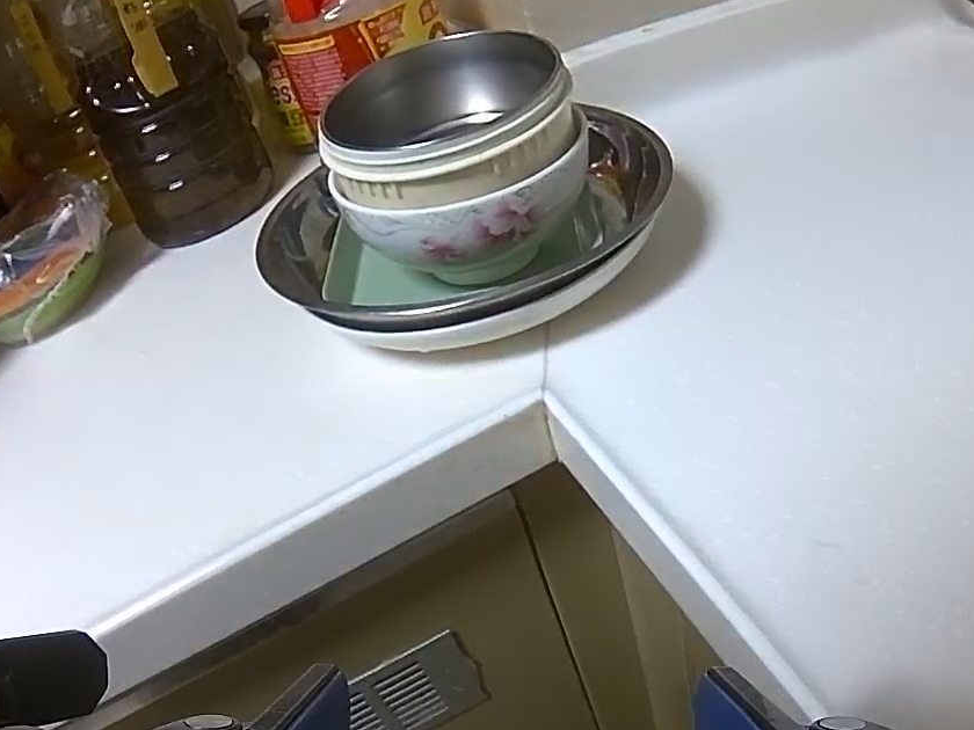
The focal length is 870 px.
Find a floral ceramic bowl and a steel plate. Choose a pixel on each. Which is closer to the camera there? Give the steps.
Floral ceramic bowl: pixel (473, 230), depth ≈ 35.7 cm
Steel plate: pixel (634, 168), depth ≈ 41.9 cm
Comparison: 35.7 < 41.9
Closer: floral ceramic bowl
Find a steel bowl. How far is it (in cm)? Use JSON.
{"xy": [450, 97], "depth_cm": 40.3}
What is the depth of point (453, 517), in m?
0.42
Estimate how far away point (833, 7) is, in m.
0.56
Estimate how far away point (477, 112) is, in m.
0.40
